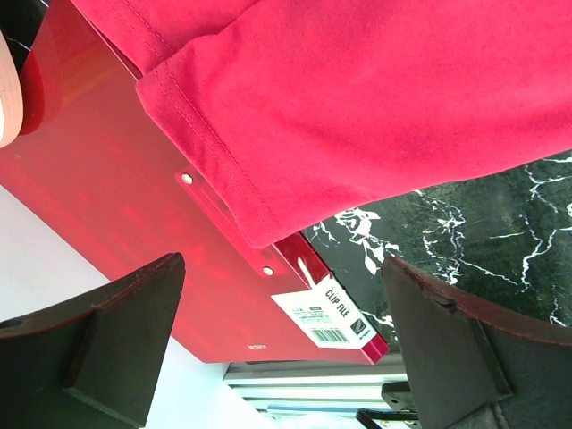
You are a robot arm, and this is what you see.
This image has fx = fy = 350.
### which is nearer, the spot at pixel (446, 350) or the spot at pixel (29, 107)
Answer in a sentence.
For the spot at pixel (446, 350) versus the spot at pixel (29, 107), closer to the camera is the spot at pixel (446, 350).

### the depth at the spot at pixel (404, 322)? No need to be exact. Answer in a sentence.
Seen from the camera, the spot at pixel (404, 322) lies at a depth of 12 cm.

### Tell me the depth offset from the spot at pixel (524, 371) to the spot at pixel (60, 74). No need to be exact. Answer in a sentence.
From the viewpoint, the spot at pixel (60, 74) is farther than the spot at pixel (524, 371) by approximately 15 cm.

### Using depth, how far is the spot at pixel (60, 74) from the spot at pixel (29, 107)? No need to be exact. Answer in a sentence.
The vector from the spot at pixel (60, 74) to the spot at pixel (29, 107) has a length of 5 cm.

